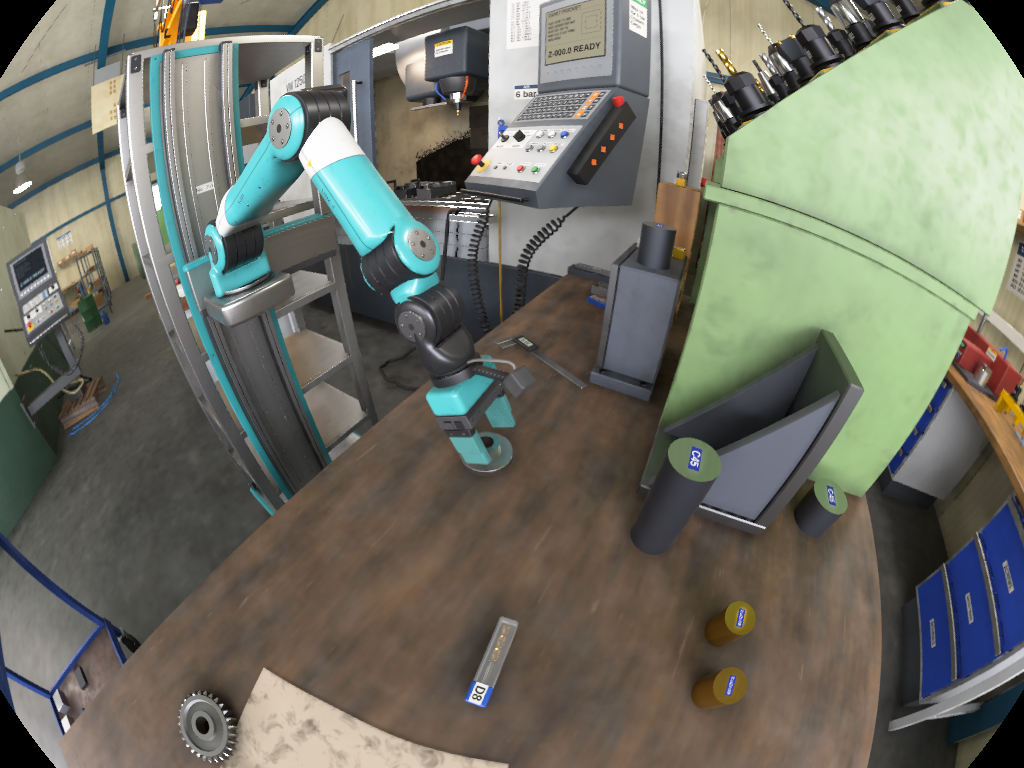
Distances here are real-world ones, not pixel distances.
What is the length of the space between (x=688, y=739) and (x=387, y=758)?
0.293 metres

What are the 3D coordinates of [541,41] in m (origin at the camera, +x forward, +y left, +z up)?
(0.859, -0.105, 1.214)

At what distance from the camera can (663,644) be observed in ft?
0.963

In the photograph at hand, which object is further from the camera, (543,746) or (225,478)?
(225,478)

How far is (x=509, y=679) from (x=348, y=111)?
0.671m

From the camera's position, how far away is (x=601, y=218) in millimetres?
1406

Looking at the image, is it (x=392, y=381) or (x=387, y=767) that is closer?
(x=387, y=767)

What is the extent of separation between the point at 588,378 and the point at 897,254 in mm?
583

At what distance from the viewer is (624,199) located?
1.019 metres

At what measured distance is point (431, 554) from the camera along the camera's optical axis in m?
0.391

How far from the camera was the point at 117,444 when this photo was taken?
1.428 meters

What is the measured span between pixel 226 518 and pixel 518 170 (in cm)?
184.7

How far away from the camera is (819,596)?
0.968ft

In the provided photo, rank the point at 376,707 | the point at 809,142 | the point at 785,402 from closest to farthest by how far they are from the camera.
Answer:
the point at 376,707 → the point at 809,142 → the point at 785,402

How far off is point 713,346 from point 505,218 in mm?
1430

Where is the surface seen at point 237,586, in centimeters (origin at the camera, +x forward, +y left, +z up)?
(31.2, 35.0, -25.8)

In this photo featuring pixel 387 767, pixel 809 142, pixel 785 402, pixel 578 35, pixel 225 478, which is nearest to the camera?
pixel 387 767

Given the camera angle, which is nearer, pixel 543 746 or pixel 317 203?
pixel 543 746

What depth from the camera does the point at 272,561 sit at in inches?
13.86

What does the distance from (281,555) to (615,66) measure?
1.351 meters

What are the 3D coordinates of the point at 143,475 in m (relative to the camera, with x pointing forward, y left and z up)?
(1.291, 2.219, -0.551)

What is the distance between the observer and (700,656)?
0.899 ft

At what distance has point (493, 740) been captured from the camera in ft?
0.716
